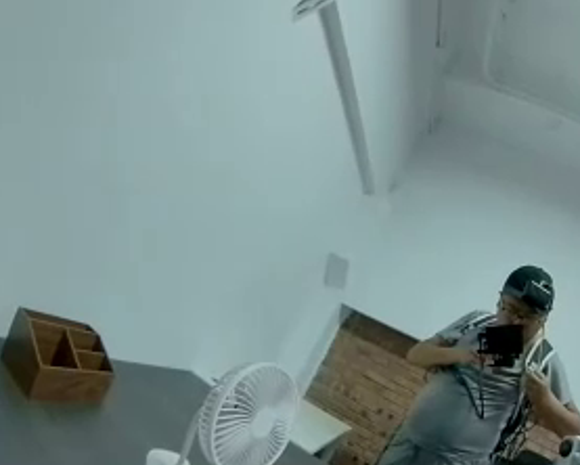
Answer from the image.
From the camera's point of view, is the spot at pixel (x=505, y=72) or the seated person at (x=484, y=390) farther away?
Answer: The spot at pixel (x=505, y=72) is farther.
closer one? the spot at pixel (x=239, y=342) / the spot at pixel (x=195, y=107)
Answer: The spot at pixel (x=195, y=107) is closer to the camera.
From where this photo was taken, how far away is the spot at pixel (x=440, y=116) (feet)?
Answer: It's 7.7 feet away.
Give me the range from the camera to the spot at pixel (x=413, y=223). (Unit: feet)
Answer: Depth: 6.6 feet.
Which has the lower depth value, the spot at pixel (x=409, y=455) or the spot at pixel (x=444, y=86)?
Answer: The spot at pixel (x=409, y=455), it seems.
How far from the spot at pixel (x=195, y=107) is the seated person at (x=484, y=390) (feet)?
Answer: 3.7 feet or so.
